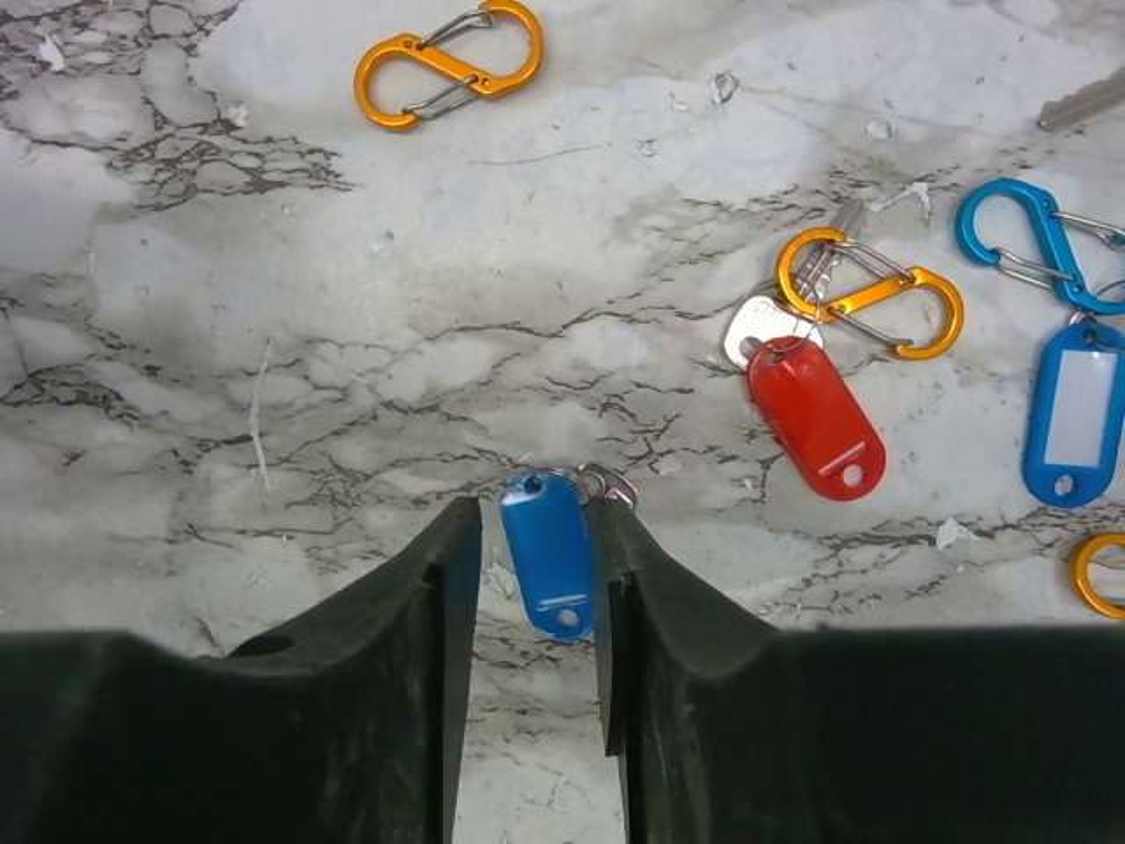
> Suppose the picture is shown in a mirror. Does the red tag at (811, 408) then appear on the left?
yes
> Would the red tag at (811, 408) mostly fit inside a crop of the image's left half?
no
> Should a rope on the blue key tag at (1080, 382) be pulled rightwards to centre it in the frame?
no
